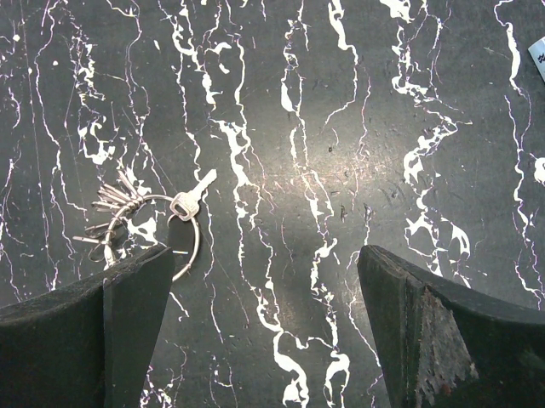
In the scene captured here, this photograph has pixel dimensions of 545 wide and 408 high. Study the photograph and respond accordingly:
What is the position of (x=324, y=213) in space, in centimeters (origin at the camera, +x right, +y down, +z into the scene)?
(4.5, 0.6, 29.5)

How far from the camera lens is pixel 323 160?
0.30 meters

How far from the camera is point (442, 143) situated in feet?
0.94

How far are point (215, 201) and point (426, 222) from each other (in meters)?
0.18

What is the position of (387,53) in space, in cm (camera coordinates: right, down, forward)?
(10.0, -13.6, 29.3)

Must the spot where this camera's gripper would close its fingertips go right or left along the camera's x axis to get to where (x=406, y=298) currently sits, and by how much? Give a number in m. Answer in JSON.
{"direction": "right", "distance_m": 0.048}

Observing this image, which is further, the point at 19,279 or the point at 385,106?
the point at 19,279

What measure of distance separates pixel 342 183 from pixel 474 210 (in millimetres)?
114

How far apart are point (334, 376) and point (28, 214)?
1.058 feet

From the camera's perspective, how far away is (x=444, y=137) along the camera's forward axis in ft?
0.94

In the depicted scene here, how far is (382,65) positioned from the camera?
0.962ft

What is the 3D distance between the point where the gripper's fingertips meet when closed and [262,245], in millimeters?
150

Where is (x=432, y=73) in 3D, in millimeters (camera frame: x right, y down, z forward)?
(139, -117, 289)

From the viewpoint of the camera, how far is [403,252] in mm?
288

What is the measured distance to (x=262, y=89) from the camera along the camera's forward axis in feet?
0.99

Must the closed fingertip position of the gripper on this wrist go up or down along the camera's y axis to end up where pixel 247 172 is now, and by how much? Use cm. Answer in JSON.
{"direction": "up", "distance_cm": 4.8}

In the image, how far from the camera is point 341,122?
295 millimetres

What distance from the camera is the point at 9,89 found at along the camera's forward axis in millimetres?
323

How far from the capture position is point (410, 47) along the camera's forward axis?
0.29 metres

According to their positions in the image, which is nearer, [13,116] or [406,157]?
[406,157]

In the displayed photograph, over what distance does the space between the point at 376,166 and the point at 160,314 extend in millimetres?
225

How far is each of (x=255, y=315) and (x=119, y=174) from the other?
181 mm

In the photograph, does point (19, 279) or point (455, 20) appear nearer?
point (455, 20)

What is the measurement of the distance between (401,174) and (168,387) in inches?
11.15

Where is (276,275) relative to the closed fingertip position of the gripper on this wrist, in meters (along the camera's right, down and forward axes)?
(0.011, 0.044, 0.148)
